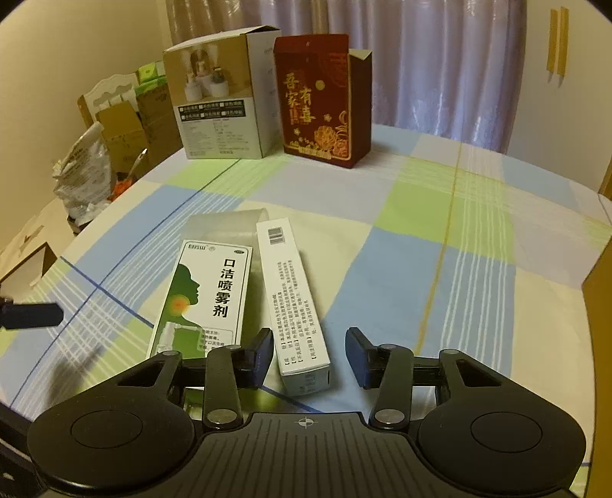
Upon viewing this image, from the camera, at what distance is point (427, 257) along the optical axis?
0.231m

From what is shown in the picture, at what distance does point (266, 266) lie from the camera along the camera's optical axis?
0.600 ft

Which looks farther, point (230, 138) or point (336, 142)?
point (230, 138)

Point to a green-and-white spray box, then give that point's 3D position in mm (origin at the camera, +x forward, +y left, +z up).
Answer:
[207,299], at (172, 62, -22)

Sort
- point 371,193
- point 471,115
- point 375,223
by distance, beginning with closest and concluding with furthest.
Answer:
point 375,223 < point 371,193 < point 471,115

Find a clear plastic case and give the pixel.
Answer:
(230, 226)

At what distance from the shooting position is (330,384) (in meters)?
0.165

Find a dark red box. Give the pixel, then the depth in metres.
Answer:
(318, 104), 0.297 metres

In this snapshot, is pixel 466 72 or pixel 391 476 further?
pixel 466 72

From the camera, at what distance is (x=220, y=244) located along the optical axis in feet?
0.675

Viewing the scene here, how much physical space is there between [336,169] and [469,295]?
222mm

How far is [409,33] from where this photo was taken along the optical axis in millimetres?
849

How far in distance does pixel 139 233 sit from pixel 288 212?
171 millimetres

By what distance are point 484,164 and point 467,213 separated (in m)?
0.154

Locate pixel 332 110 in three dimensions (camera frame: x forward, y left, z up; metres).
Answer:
(0.292, -0.030, 0.177)

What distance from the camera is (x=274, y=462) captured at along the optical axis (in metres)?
0.043

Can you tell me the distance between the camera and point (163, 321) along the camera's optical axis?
0.155m

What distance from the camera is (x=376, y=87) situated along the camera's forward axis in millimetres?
1089

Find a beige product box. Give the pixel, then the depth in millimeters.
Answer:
(218, 100), 316 millimeters

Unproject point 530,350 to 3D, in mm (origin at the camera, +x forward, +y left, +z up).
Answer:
(159, -169, -64)

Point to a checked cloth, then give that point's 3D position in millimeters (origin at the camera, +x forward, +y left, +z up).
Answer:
(402, 238), at (250, -88, 25)

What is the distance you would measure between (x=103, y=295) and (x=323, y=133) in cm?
30.3

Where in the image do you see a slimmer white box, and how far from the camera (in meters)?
[295,303], 0.152 meters
